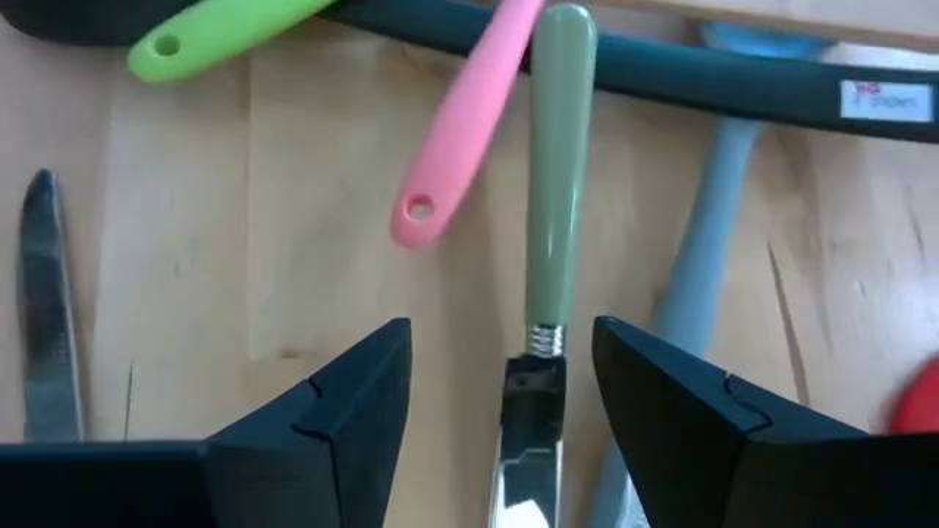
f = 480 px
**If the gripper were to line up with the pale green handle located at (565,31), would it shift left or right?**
Right.

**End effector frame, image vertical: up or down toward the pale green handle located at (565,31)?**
It has to go up to point at the pale green handle located at (565,31).

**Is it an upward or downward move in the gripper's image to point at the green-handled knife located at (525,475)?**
Looks like down.

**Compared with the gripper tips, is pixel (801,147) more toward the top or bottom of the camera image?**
Pixel (801,147) is nearer the top of the camera image than the gripper tips.

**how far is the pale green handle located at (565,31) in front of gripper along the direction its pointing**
6.5 centimeters in the pointing direction.

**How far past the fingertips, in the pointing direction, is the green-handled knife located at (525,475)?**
Approximately 0.8 centimeters.

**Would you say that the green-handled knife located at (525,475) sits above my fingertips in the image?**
No.

